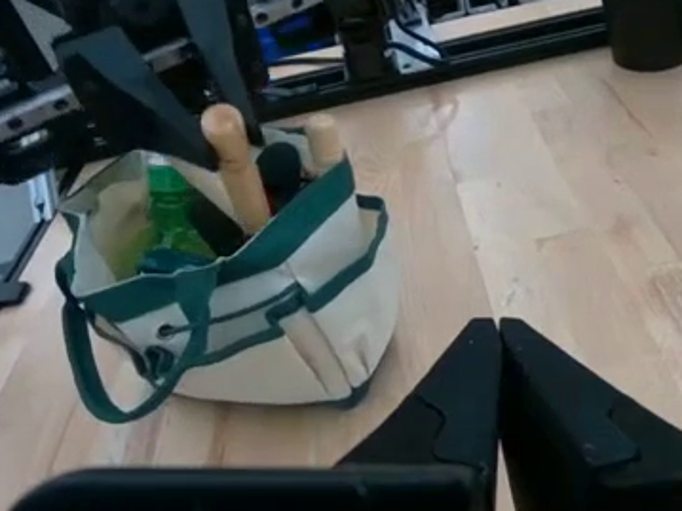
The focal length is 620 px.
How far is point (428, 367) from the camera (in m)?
0.41
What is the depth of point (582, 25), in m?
0.74
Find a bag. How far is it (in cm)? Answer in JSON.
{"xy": [263, 327], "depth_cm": 32.0}
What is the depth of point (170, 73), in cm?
29.5
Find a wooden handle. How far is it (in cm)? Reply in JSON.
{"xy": [225, 130], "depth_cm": 23.8}
